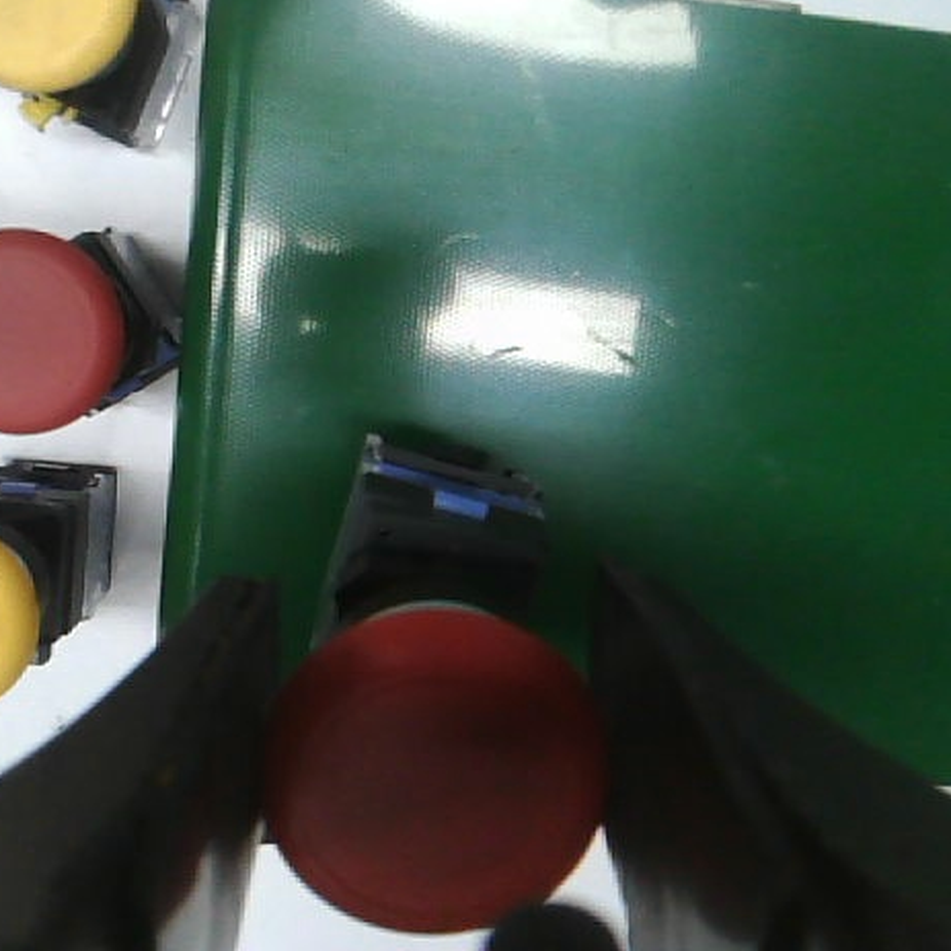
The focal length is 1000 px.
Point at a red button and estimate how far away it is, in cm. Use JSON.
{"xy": [21, 333], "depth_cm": 18.5}
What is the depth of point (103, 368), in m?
0.188
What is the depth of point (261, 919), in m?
0.282
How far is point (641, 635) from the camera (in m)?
0.109
